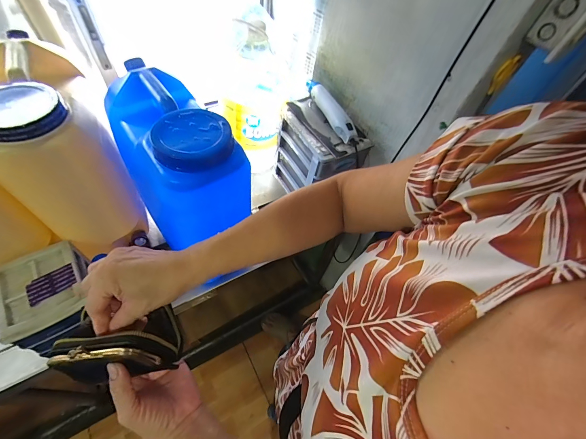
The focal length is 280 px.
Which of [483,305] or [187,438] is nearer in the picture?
[483,305]

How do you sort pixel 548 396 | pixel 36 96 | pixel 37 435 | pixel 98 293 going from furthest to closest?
pixel 37 435 → pixel 36 96 → pixel 98 293 → pixel 548 396

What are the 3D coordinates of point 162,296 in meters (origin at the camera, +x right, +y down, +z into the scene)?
(-0.133, 0.079, 0.289)

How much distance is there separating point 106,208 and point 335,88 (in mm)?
652

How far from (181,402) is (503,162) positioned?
38.9 centimetres

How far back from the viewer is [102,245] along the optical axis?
65.8 centimetres

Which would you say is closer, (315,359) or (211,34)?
(315,359)

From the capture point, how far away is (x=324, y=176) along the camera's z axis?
2.360 feet

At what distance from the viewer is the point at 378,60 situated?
61.7 cm

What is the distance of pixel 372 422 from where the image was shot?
0.638 ft

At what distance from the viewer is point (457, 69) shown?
0.495 meters

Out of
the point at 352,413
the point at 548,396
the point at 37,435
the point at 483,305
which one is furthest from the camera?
the point at 37,435

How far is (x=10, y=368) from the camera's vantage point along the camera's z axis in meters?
0.608

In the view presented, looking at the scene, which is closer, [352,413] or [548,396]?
[548,396]

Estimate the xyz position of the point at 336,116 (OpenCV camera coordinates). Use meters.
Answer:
(0.110, -0.260, 0.715)

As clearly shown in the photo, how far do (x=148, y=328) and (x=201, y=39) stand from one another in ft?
4.584

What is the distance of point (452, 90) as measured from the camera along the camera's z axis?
521mm

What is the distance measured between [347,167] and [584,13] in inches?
18.42

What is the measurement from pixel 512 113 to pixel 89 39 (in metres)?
1.034

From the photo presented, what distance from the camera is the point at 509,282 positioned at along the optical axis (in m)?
0.159

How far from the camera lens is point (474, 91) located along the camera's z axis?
49.7 cm

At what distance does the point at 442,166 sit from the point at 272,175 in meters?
0.800

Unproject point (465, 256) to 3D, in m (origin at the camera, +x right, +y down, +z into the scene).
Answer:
(0.115, 0.024, 0.190)
